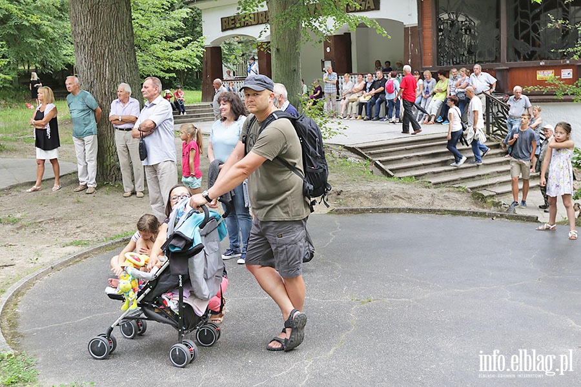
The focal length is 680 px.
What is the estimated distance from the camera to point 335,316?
598cm

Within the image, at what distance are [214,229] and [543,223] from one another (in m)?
6.11

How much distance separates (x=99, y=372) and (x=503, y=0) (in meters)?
18.8

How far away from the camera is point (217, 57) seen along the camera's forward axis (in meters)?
30.3

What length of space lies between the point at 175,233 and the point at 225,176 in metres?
0.54

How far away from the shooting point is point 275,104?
281 inches

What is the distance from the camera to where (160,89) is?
8.54 m

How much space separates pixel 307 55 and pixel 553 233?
79.7ft

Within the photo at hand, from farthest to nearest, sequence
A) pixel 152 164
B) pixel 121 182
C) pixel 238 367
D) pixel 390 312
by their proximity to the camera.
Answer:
pixel 121 182 > pixel 152 164 > pixel 390 312 > pixel 238 367

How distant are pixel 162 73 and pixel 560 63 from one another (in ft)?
52.2

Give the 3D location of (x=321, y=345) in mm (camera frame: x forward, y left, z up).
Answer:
(5328, -245, -1191)

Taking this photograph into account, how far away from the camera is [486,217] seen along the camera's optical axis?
10094 millimetres

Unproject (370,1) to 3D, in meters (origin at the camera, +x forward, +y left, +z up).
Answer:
(23.66, -2.77, 6.68)

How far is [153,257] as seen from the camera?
555 cm

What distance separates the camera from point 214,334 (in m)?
5.34

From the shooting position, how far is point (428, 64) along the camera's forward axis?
870 inches

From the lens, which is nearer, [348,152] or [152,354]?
[152,354]

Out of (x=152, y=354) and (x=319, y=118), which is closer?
(x=152, y=354)

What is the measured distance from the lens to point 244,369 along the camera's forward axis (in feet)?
16.0

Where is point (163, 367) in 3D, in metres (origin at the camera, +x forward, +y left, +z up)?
(4.95, 0.93, -1.27)

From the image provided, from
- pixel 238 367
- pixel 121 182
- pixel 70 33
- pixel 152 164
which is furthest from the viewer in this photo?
pixel 70 33

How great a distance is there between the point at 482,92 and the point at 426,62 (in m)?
4.17

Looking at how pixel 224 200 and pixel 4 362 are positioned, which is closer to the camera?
pixel 4 362
